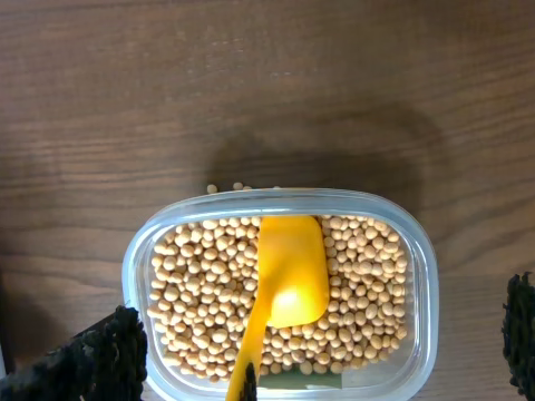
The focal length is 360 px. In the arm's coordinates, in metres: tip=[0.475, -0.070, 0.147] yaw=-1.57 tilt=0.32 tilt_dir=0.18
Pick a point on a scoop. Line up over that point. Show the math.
Scoop: at (293, 279)
Going straight down, the gripper lands at: (322, 241)
Offset right in the picture ≈ -0.014 m
Offset up in the picture ≈ -0.016 m
Picture right, in the arm's axes = (cos(yaw), sin(yaw)) = (cos(-1.57), sin(-1.57)) = (0.001, -1.000)
Picture up, in the arm's axes = (-sin(yaw), cos(yaw)) = (1.000, 0.001)
Move = offset right × picture right + offset up × picture up = -0.014 × (0.001, -1.000) + (-0.016) × (1.000, 0.001) = (-0.016, 0.014) m
New position = tip + move = (0.475, -0.070) + (-0.016, 0.014) = (0.459, -0.056) m
Length of the move = √((-0.016)² + 0.014²) = 0.021 m
Lined up before the move (within 0.02 m)? 0.021 ≥ 0.02, so no
